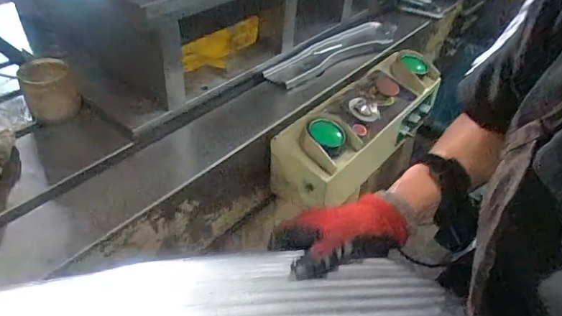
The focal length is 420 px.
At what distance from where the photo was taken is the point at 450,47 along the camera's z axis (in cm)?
140.4

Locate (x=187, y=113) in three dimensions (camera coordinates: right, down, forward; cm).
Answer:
(-17.2, -8.2, 78.0)

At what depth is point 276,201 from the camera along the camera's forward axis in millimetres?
932

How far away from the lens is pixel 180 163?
756 millimetres

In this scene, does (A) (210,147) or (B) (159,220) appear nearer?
(B) (159,220)

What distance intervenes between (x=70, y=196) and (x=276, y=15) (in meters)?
0.598

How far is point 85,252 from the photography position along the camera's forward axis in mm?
576

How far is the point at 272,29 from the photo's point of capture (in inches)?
39.31

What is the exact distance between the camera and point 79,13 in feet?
2.932

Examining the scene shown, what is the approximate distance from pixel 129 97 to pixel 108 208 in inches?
9.43

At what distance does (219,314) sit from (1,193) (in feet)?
1.512

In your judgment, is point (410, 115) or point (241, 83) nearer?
point (241, 83)

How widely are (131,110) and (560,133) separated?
0.684 metres

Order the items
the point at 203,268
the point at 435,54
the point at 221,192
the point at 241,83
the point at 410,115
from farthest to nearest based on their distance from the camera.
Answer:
the point at 435,54 > the point at 410,115 > the point at 241,83 > the point at 221,192 > the point at 203,268

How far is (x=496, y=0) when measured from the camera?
1.309 m

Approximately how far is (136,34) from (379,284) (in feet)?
2.712

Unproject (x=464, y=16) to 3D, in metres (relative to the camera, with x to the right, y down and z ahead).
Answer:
(0.601, -0.463, 1.387)

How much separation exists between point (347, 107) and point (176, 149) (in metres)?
0.361

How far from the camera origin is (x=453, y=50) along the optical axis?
55.80 inches

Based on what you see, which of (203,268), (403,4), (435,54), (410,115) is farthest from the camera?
(435,54)

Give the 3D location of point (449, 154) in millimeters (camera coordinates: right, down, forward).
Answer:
(179, -4, 450)

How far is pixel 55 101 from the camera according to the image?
732 mm

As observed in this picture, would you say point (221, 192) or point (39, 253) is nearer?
point (39, 253)
